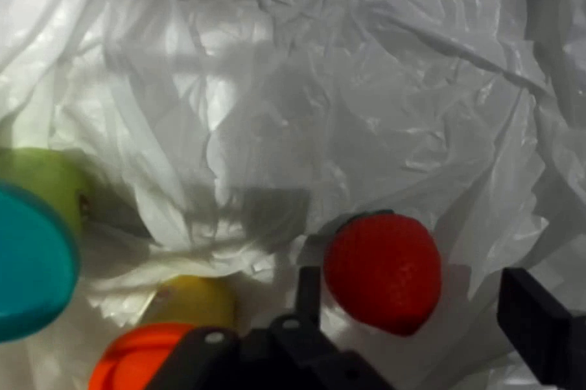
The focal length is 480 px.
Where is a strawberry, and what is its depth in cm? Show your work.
Position in the image: (382, 264)
Edge pixels: (328, 248), (440, 290)
Size in pixels = sqrt((440 - 328)**2 + (290 - 248)**2) = 120 px
Actual size ~ 4.4 cm
Depth = focal length * actual size / size in pixels = 480 * 4.4 / 120 = 17.6 cm
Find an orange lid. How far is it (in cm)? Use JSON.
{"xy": [134, 345], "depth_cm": 14.7}
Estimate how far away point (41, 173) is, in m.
0.15
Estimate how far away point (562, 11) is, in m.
0.17
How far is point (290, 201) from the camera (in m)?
0.19
